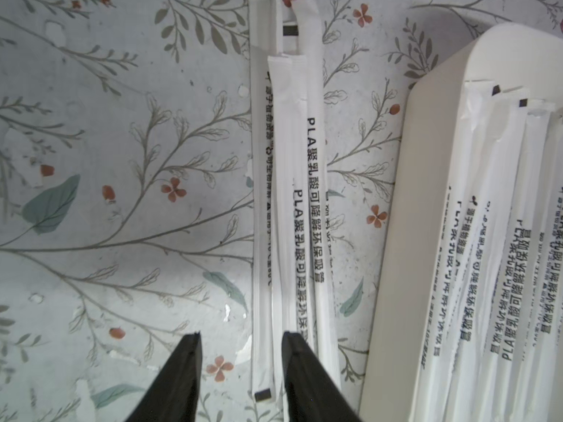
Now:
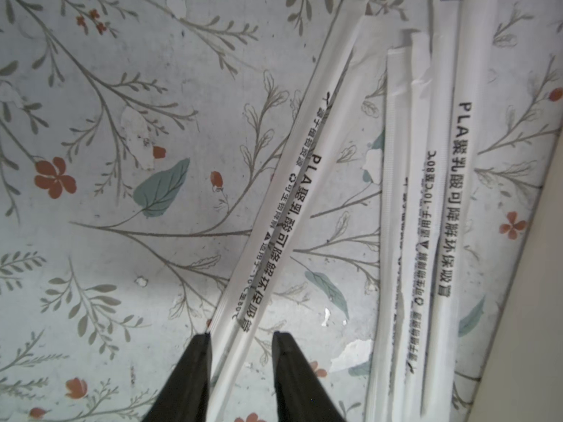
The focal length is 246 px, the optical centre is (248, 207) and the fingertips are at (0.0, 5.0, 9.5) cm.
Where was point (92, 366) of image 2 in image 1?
out of view
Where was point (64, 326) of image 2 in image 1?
out of view
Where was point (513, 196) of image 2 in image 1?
[373, 192]
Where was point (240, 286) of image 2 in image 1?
[141, 292]
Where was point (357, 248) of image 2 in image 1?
[248, 246]
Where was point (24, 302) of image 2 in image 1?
out of view
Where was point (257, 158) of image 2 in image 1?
[147, 172]
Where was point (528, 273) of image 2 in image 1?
[389, 255]
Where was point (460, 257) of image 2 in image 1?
[332, 247]
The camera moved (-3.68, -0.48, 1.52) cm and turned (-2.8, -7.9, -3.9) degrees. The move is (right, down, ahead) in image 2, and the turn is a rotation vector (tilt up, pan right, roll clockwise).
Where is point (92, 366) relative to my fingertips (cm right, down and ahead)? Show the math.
Same point in image 1: out of view, so can't triangulate
Depth by eye ≈ 12.6 cm
Right of the camera ≈ -8.0 cm
Down from the camera ≈ 7.7 cm
From the fingertips = (right, down, depth) - fingertips = (-8.0, 7.7, 12.6) - (0.0, 5.0, 9.5) = (-8.0, 2.7, 3.1) cm
Between the fingers? no
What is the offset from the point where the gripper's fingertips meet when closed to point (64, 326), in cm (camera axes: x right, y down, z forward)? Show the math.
Same point in image 1: out of view, so can't triangulate
Depth by eye ≈ 12.2 cm
Right of the camera ≈ -9.1 cm
Down from the camera ≈ 5.6 cm
From the fingertips = (right, down, depth) - fingertips = (-9.1, 5.6, 12.2) - (0.0, 5.0, 9.5) = (-9.1, 0.6, 2.7) cm
Between the fingers? no
